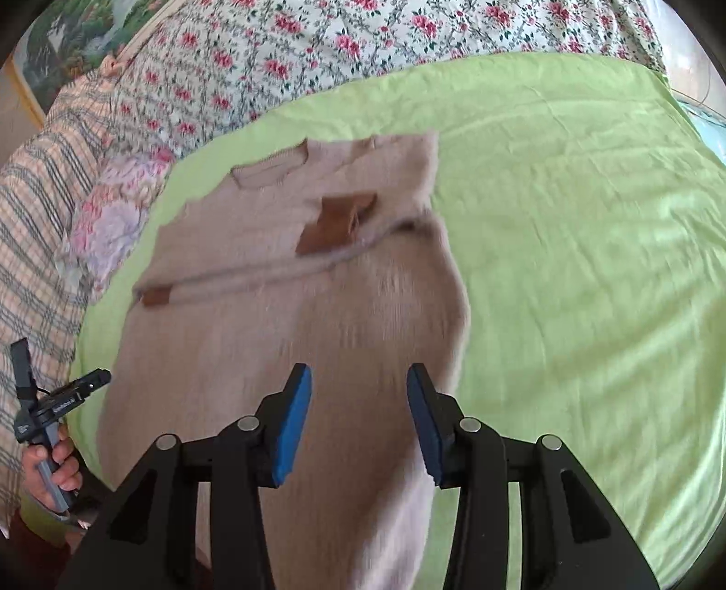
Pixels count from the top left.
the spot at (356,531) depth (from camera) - 0.118 metres
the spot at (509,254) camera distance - 0.179 metres
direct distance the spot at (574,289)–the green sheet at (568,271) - 0.016 metres
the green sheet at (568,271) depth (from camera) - 0.152 metres
